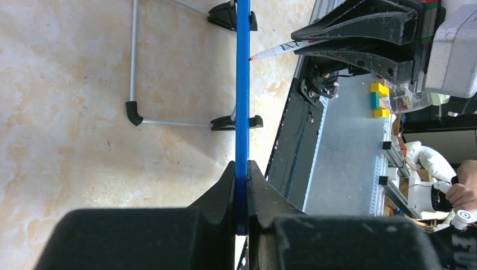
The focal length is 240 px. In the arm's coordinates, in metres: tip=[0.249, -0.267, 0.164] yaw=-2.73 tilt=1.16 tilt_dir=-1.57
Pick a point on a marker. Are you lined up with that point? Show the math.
Marker: at (293, 45)
Where the gripper would land if lowered vertically: (147, 166)
Gap right in the image: about 0.107 m
Gap up in the image: about 0.131 m
Image right, in the arm's axes = (cos(yaw), sin(yaw)) = (cos(-2.73), sin(-2.73)) = (-0.916, -0.400)
Image up, in the arm's axes = (-sin(yaw), cos(yaw)) = (0.400, -0.916)
Move = gap right * image right + gap up * image up = 0.107 * (-0.916, -0.400) + 0.131 * (0.400, -0.916) = (-0.046, -0.163) m
New position = tip + move = (0.249, -0.267) + (-0.046, -0.163) = (0.203, -0.430) m
Distance to move = sqrt((-0.046)^2 + (-0.163)^2) = 0.169 m
Lined up (within 0.02 m)? 0.169 >= 0.02, so no
